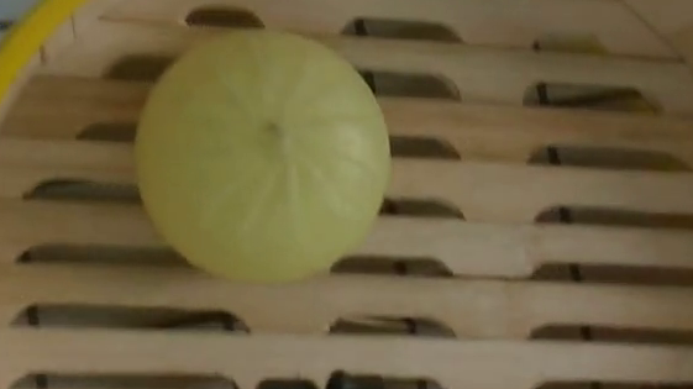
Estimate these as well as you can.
[INFO] point <179, 203> z distance from camera (cm): 23.0
[INFO] camera range to point <140, 57> (cm): 26.0
[INFO] range to point <72, 96> (cm): 25.0
[INFO] distance point <179, 203> to point <72, 96> (cm): 4.2
[INFO] range point <140, 57> to point <395, 62> (cm): 6.2
